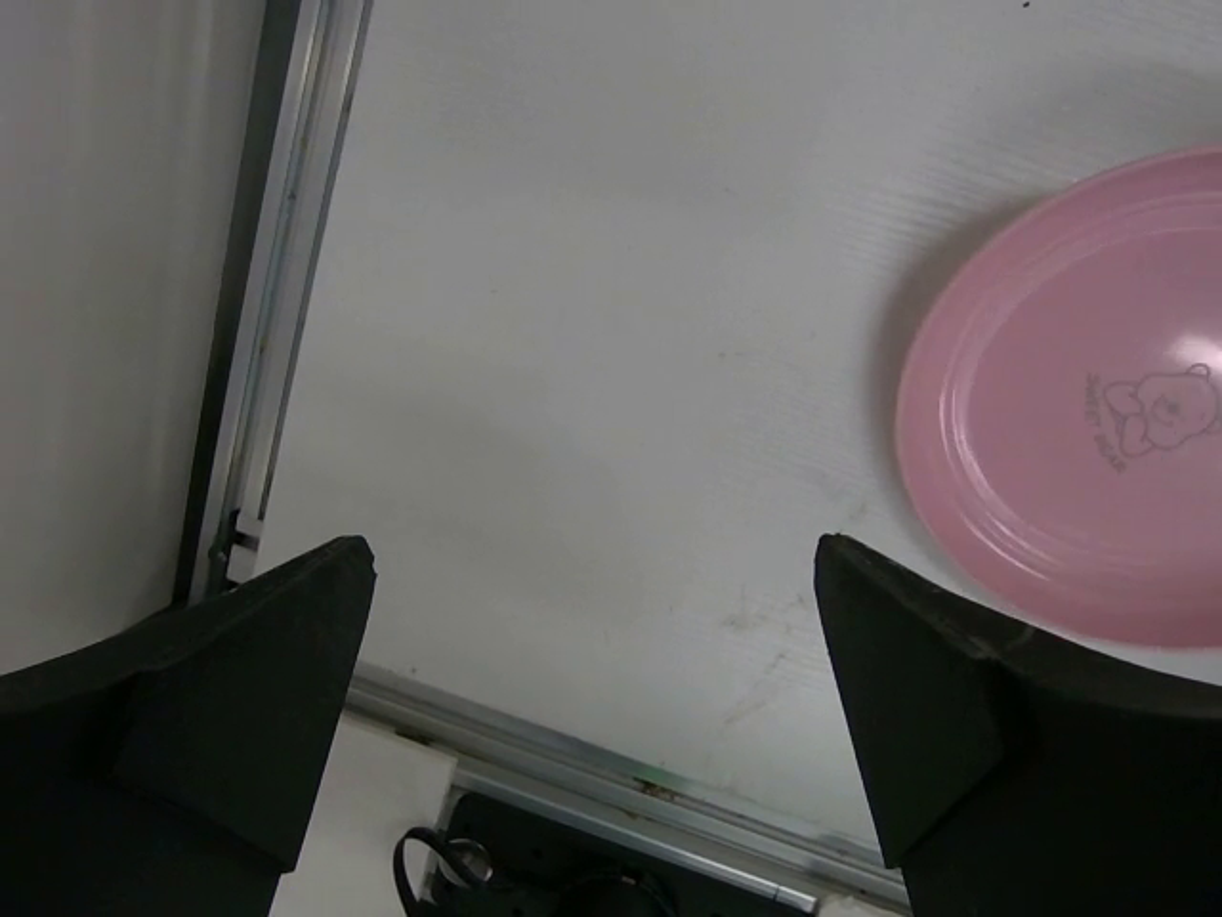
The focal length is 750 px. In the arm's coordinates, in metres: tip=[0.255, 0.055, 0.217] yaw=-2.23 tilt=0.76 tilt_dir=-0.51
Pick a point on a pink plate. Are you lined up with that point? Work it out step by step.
Pink plate: at (1058, 425)
Going straight down, the gripper lands at: (664, 441)
Offset right in the image: about 0.169 m
Offset up in the image: about 0.010 m
Image right, in the arm's axes = (cos(yaw), sin(yaw)) = (cos(-2.23), sin(-2.23)) = (-0.612, -0.790)
Image up, in the arm's axes = (-sin(yaw), cos(yaw)) = (0.790, -0.612)
Move = offset right * image right + offset up * image up = 0.169 * (-0.612, -0.790) + 0.010 * (0.790, -0.612) = (-0.096, -0.140) m
Target = tip + move = (0.255, 0.055) + (-0.096, -0.140) = (0.159, -0.085) m
Distance to move = sqrt((-0.096)^2 + (-0.140)^2) = 0.170 m
Lined up (within 0.02 m)? 0.170 >= 0.02, so no
